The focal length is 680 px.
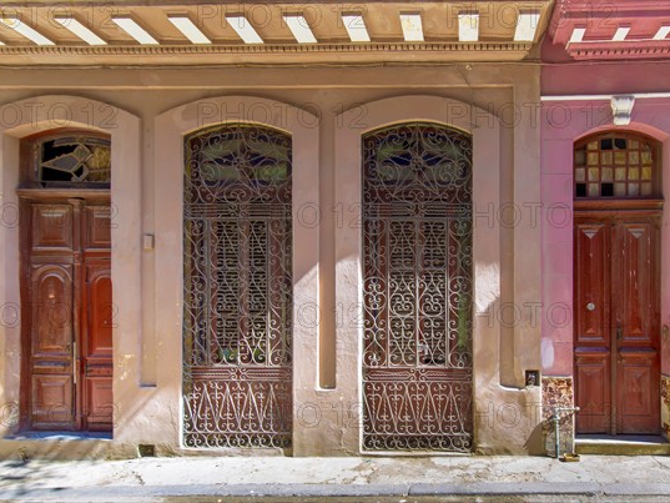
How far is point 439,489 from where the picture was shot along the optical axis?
19.7 feet

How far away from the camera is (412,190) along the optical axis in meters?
6.92

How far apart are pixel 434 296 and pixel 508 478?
185cm

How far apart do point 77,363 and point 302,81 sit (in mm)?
3823

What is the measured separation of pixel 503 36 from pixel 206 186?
328cm

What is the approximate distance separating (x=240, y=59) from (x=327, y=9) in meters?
1.36

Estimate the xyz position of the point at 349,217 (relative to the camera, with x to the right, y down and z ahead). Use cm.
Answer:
(15, -34, 684)

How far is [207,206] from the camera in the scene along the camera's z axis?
6983 millimetres

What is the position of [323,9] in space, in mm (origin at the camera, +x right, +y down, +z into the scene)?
(-97, -2070, 5781)

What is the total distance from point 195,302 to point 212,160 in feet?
4.90

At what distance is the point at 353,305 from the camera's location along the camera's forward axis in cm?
683

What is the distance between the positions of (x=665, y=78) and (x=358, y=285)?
3629mm

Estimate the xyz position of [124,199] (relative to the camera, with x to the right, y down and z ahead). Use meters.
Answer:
(-2.16, -0.54, 6.89)

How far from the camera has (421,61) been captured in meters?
6.81

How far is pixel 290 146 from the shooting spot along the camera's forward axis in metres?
6.99

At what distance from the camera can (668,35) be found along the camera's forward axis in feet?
20.9

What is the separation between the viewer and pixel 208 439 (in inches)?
275

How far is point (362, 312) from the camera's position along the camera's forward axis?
6.88m
